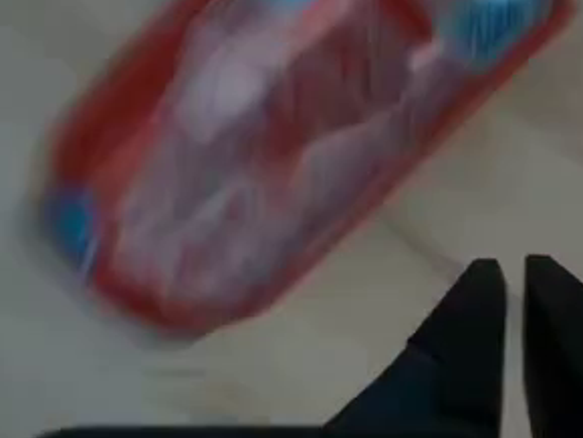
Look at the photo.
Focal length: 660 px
- Give me the direct distance from the red can near [299, 103] to pixel [31, 382].
- Around 6.0 inches.
- Give me the direct distance from pixel [120, 255] to pixel [299, 3].
- Around 2.4 inches.
- Give me the direct distance from pixel [130, 17] to pixel [569, 210].
- Around 5.4 inches.
- Give me the direct distance from pixel [182, 410] to pixel [39, 126].
- Around 3.9 inches.
- So how far away from us is the red can near [299, 103] in this picture?
- It's about 4.9 inches away.
- Does the camera see pixel [31, 382] from a shorter distance than pixel [569, 210]? Write 1 for yes and 0 for no.
- 0
